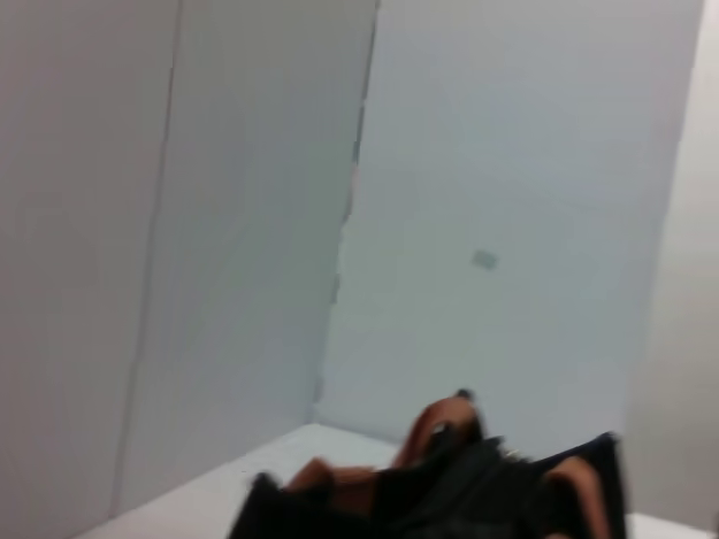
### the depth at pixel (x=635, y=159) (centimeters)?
83.7cm

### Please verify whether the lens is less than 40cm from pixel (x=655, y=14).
no

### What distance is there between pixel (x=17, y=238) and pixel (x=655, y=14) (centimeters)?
72.2cm

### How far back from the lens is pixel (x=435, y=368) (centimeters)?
94.1cm

